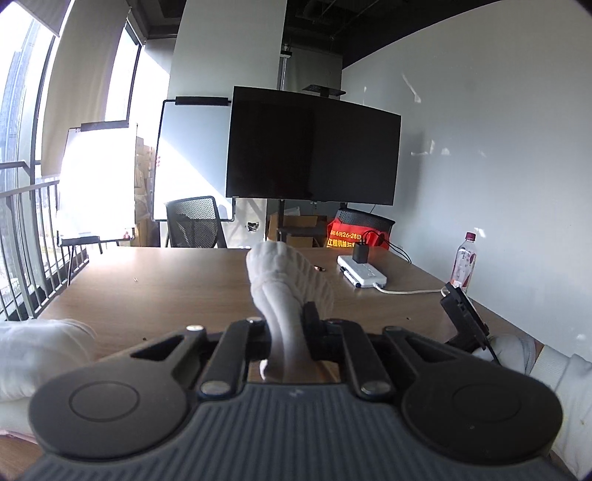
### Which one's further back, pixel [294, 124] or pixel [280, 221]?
Pixel [280, 221]

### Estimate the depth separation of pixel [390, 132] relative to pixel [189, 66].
Approx. 0.35 m

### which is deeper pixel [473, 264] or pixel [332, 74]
Pixel [332, 74]

